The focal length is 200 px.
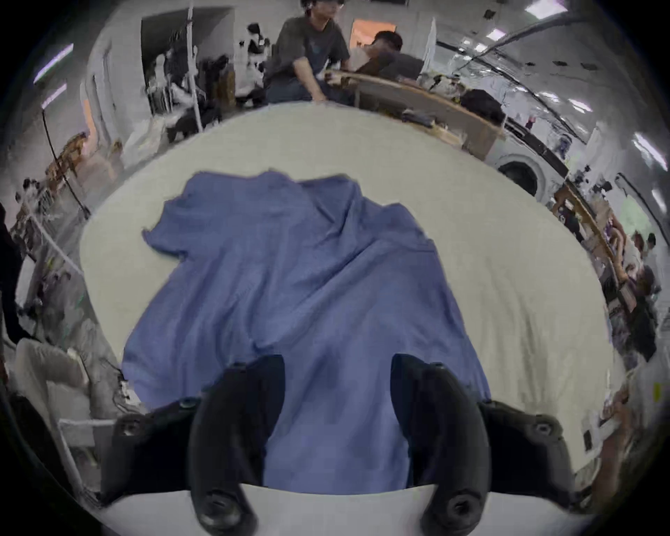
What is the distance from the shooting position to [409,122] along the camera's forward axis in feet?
4.057

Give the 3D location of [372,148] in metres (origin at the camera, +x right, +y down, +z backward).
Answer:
(0.091, -0.300, -0.431)

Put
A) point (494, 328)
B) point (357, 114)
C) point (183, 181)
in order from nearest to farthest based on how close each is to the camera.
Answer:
point (494, 328)
point (183, 181)
point (357, 114)

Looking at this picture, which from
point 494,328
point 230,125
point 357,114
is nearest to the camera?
point 494,328

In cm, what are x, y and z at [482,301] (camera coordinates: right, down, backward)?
(21.3, 4.7, -23.6)

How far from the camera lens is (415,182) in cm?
36.6

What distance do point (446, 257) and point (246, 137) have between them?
20.12 inches

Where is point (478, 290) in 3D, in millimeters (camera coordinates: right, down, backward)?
(212, 32, -244)

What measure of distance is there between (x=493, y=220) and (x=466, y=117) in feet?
2.794

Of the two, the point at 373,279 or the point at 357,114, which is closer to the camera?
the point at 373,279

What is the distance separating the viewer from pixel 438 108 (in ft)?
2.507

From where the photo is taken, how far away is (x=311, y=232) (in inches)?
9.37

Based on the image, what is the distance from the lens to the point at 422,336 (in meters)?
0.192

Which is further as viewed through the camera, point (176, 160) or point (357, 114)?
point (357, 114)

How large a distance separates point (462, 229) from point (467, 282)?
118 mm

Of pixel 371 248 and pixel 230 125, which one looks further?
pixel 230 125

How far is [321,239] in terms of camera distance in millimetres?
232

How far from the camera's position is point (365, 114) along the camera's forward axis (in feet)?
2.238

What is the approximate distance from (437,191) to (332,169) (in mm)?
224

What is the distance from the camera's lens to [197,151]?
0.342 meters

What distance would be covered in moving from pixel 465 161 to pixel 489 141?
580 mm

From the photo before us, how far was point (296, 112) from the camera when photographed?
1.839ft

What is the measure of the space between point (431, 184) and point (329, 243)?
0.307 metres
